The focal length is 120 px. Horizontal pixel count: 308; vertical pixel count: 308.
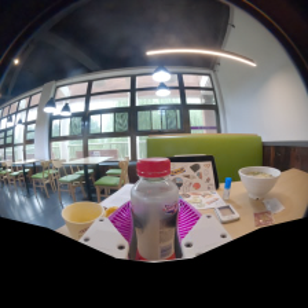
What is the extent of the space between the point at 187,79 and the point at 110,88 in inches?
81.34

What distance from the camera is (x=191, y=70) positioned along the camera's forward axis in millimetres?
2538

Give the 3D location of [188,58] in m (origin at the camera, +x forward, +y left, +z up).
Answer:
(2.228, -0.874, 2.418)

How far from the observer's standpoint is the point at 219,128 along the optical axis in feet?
8.846

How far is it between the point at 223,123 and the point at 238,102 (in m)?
0.837

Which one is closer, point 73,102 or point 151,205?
point 151,205

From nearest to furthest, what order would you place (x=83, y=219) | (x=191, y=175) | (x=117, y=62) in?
(x=83, y=219)
(x=191, y=175)
(x=117, y=62)

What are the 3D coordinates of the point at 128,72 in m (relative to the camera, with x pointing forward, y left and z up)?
(2.607, 0.698, 2.161)

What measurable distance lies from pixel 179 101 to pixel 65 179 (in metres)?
2.968

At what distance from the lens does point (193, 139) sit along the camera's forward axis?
1.026 metres

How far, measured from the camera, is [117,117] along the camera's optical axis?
2.768 m

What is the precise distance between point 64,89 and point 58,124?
1136 mm

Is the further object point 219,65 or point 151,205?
point 219,65

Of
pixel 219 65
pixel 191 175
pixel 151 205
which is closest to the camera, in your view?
pixel 151 205

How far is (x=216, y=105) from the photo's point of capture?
2641 mm

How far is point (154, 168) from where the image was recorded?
0.101m

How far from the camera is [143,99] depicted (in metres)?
2.755

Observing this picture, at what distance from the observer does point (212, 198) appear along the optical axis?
378mm

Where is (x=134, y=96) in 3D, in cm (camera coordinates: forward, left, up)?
(273.3, 51.6, 140.4)

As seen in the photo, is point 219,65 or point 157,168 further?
point 219,65

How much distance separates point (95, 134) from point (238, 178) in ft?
9.946

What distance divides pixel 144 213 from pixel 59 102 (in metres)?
3.992

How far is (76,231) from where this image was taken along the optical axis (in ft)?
0.438
